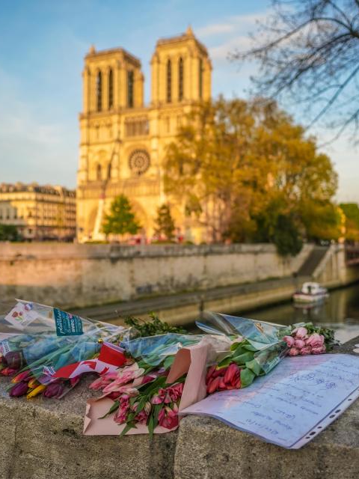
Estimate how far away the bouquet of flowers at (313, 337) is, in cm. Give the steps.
Endpoints: (283, 339), (334, 335)
Real span ≈ 26.8 cm
Span in the image = √((334 - 283)² + (339 - 335)²) = 51 px
Focal length ≈ 460 px
Distance from the camera = focal length · real span / span in the image = 460 · 26.8 / 51 = 241.7 cm
